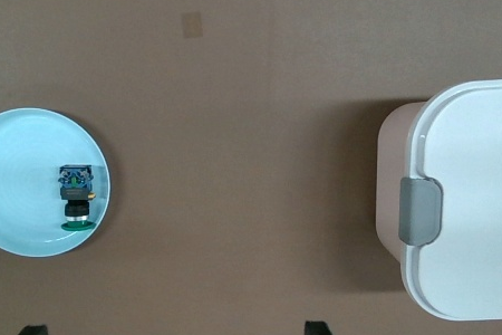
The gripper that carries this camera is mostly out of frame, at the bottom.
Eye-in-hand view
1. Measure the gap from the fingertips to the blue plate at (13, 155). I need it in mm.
Around 436 millimetres.
